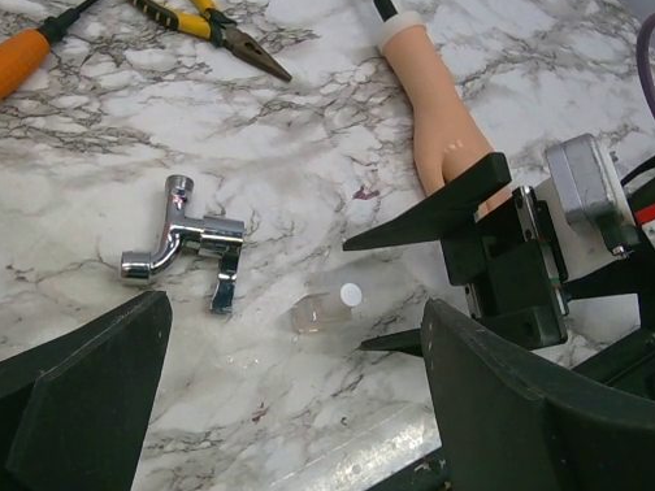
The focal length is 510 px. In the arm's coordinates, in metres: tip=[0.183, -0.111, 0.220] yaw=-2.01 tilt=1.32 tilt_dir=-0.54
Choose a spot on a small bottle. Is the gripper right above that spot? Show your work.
Small bottle: pixel (319, 312)
Going straight down, the gripper lands at: (189, 402)
Gap right in the image ≈ 0.077 m
Gap up in the image ≈ 0.058 m
Image right, in the arm's axes = (cos(yaw), sin(yaw)) = (cos(-2.01), sin(-2.01)) = (-0.425, -0.905)
Image up, in the arm's axes = (-sin(yaw), cos(yaw)) = (0.905, -0.425)
Move = gap right * image right + gap up * image up = 0.077 * (-0.425, -0.905) + 0.058 * (0.905, -0.425) = (0.020, -0.094) m
Goal = tip + move = (0.183, -0.111) + (0.020, -0.094) = (0.203, -0.205) m
Distance to move = sqrt(0.020^2 + (-0.094)^2) = 0.096 m
Lined up (within 0.02 m)? 0.096 >= 0.02, so no
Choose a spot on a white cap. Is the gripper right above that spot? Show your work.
White cap: pixel (351, 292)
Going straight down, the gripper lands at: (189, 402)
Gap right in the image ≈ 0.086 m
Gap up in the image ≈ 0.062 m
Image right, in the arm's axes = (cos(yaw), sin(yaw)) = (cos(-2.01), sin(-2.01)) = (-0.425, -0.905)
Image up, in the arm's axes = (-sin(yaw), cos(yaw)) = (0.905, -0.425)
Move = gap right * image right + gap up * image up = 0.086 * (-0.425, -0.905) + 0.062 * (0.905, -0.425) = (0.020, -0.104) m
Goal = tip + move = (0.183, -0.111) + (0.020, -0.104) = (0.203, -0.215) m
Distance to move = sqrt(0.020^2 + (-0.104)^2) = 0.106 m
Lined up (within 0.02 m)? 0.106 >= 0.02, so no
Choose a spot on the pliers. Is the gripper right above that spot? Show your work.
Pliers: pixel (212, 26)
Going straight down, the gripper lands at: (189, 402)
Gap right in the image ≈ -0.013 m (measured in the arm's xy plane; from this camera angle, the point appears right of the landing spot)
Gap up in the image ≈ 0.305 m
Image right, in the arm's axes = (cos(yaw), sin(yaw)) = (cos(-2.01), sin(-2.01)) = (-0.425, -0.905)
Image up, in the arm's axes = (-sin(yaw), cos(yaw)) = (0.905, -0.425)
Move = gap right * image right + gap up * image up = -0.013 * (-0.425, -0.905) + 0.305 * (0.905, -0.425) = (0.282, -0.118) m
Goal = tip + move = (0.183, -0.111) + (0.282, -0.118) = (0.465, -0.229) m
Distance to move = sqrt(0.282^2 + (-0.118)^2) = 0.306 m
Lined up (within 0.02 m)? 0.306 >= 0.02, so no
